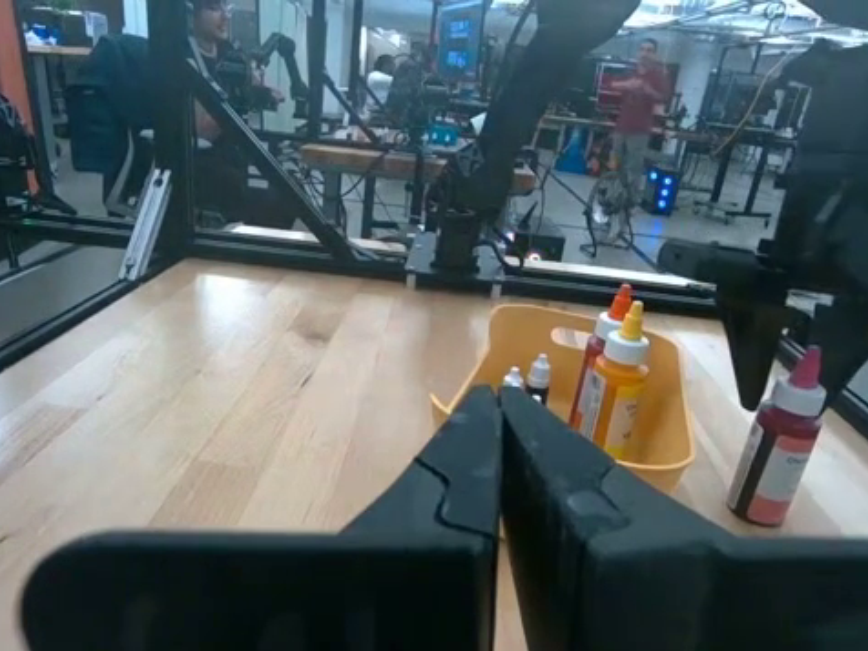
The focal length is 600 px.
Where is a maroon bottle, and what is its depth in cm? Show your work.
Location: (781, 444)
Endpoints: (748, 522), (818, 348)
Size in pixels = √((818 - 748)² + (522 - 348)²) = 188 px
True size ≈ 12.1 cm
Depth = focal length · true size / size in pixels = 600 · 12.1 / 188 = 38.6 cm
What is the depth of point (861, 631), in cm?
3.5
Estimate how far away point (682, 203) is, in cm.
392.3
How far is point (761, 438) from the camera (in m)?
0.37
